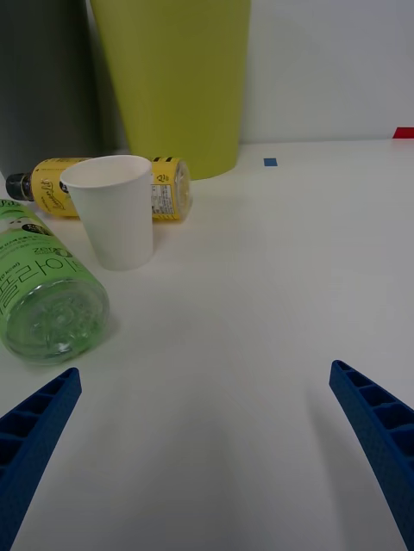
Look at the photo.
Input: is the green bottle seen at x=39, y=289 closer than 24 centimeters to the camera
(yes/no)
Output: yes
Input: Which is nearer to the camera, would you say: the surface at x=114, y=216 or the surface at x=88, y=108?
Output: Of the surface at x=114, y=216 and the surface at x=88, y=108, the camera is closer to the surface at x=114, y=216.
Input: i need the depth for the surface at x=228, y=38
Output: From the lens, the surface at x=228, y=38 is about 38.1 centimeters away.
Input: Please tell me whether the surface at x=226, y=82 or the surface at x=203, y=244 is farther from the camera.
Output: Comparing how far the surface at x=226, y=82 and the surface at x=203, y=244 are from the camera, the farther is the surface at x=226, y=82.
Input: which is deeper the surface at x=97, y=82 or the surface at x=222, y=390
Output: Comparing the surface at x=97, y=82 with the surface at x=222, y=390, the object at greater depth is the surface at x=97, y=82.
